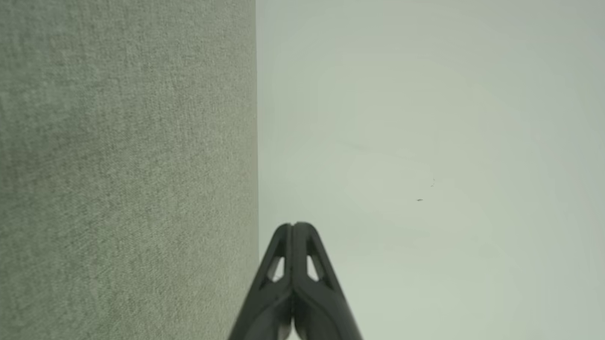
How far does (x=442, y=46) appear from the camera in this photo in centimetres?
39.7

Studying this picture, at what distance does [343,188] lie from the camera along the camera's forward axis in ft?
1.474

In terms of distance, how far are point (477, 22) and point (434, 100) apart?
3.41 inches

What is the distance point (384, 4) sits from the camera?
0.404m

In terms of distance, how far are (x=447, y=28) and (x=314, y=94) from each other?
154 millimetres

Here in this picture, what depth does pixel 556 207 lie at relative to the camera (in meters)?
0.401

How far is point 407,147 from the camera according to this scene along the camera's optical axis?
0.425m

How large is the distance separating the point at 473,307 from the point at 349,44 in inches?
13.92

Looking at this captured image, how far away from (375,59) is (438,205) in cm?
18.3

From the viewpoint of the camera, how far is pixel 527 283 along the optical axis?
417mm

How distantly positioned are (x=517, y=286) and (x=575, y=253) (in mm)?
75

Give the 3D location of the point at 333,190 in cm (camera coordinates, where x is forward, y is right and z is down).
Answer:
(45.2, 3.7, 2.6)

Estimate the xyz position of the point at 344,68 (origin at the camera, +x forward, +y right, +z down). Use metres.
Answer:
(0.422, 0.046, -0.113)

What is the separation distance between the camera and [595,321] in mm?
439

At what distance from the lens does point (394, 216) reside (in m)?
0.448

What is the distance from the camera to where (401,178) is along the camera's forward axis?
43.5cm

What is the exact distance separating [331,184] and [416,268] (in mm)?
154

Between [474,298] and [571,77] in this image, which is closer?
[571,77]

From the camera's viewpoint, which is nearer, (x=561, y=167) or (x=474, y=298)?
(x=561, y=167)

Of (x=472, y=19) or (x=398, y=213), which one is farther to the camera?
(x=398, y=213)

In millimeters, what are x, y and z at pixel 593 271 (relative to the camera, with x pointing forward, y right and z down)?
(424, 342, 120)
